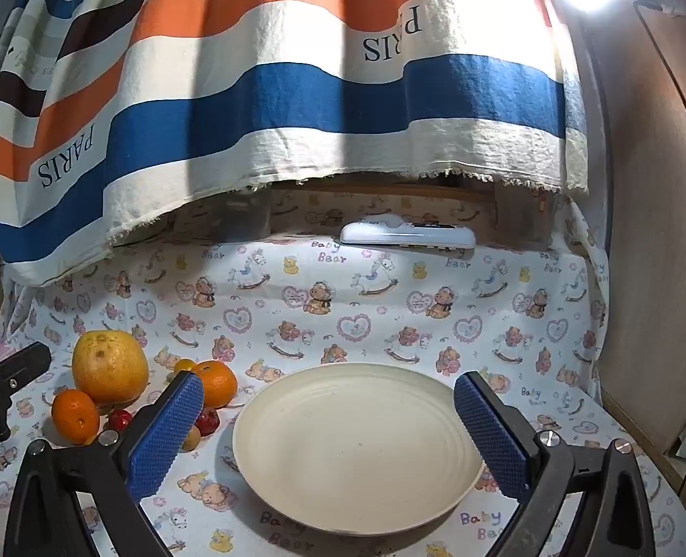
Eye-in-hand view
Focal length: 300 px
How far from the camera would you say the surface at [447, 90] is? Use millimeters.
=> 218mm
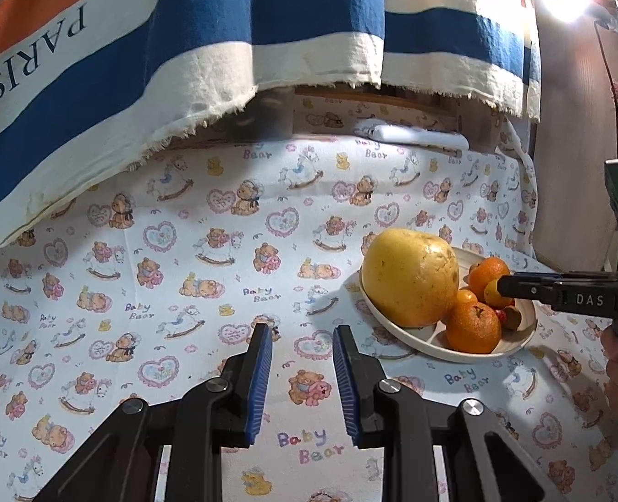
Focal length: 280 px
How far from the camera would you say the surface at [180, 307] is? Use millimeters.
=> 259mm
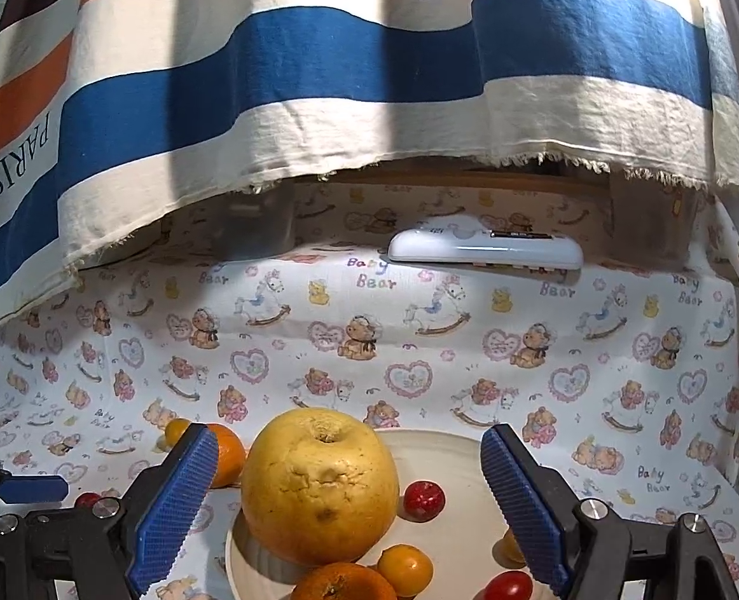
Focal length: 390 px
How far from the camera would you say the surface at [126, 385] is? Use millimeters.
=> 338mm
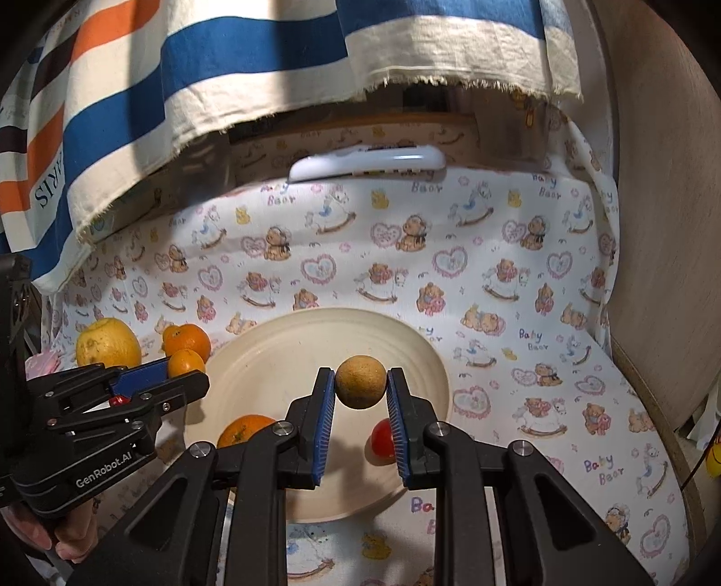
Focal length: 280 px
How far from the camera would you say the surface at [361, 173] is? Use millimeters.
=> 221mm
